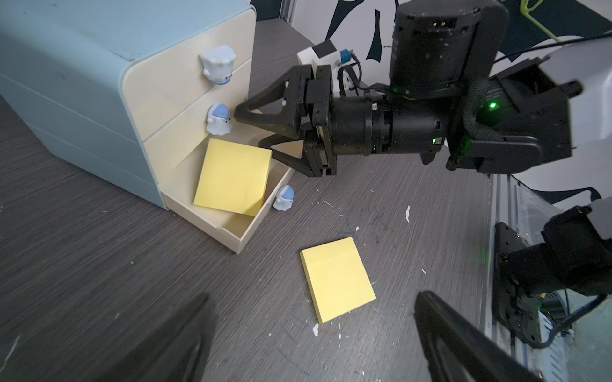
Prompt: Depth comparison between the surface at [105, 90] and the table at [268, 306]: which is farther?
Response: Between the surface at [105, 90] and the table at [268, 306], the object deeper in the scene is the table at [268, 306].

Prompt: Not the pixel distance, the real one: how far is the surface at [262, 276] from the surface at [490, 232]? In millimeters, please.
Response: Going straight from the surface at [262, 276] to the surface at [490, 232] covers 451 mm.

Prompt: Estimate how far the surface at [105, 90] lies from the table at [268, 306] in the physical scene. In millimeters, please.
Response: The distance of the table at [268, 306] from the surface at [105, 90] is about 217 mm.

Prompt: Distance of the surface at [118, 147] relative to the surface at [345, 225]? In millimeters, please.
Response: Taking depth into account, the surface at [345, 225] and the surface at [118, 147] are 269 mm apart.

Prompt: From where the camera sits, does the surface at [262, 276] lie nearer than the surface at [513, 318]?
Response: yes

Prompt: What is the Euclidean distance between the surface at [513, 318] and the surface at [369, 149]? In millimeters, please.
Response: The surface at [513, 318] and the surface at [369, 149] sit about 341 mm from each other.

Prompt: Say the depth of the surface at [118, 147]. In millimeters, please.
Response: The camera sees the surface at [118, 147] at a depth of 174 mm.

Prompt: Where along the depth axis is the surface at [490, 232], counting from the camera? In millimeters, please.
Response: From the look of it, the surface at [490, 232] is 426 mm from the camera.

